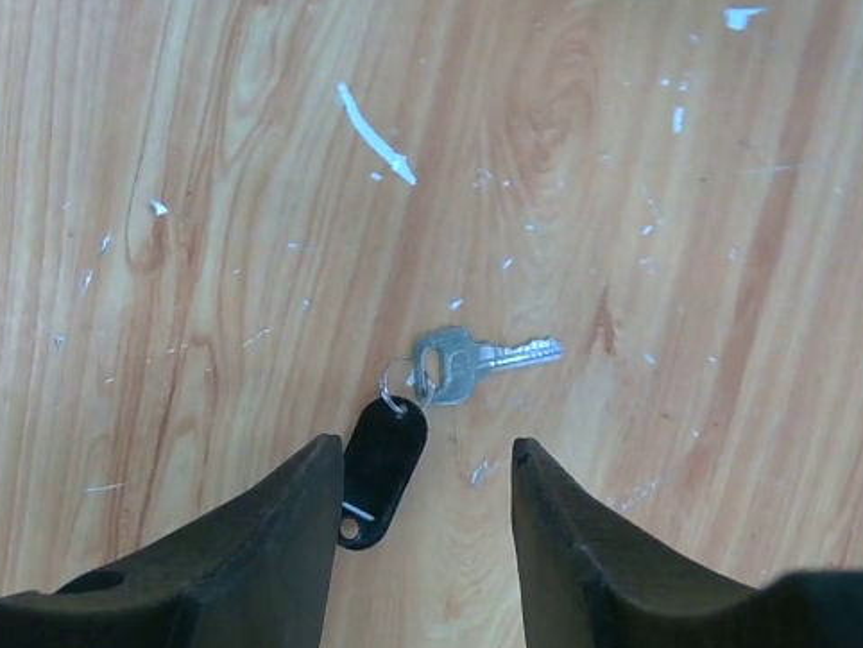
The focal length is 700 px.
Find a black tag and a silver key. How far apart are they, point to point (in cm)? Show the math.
Black tag: pixel (382, 453), depth ~ 21.0 cm
Silver key: pixel (469, 360), depth ~ 22.4 cm
Difference across the image ~ 3.9 cm
Depth difference = 22.4 - 21.0 = 1.4 cm
Distance = sqrt(difference across the image**2 + depth difference**2) = sqrt(3.9**2 + 1.4**2) = 4.1 cm
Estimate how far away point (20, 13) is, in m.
0.161
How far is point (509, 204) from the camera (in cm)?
21.9
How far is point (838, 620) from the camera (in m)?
0.032
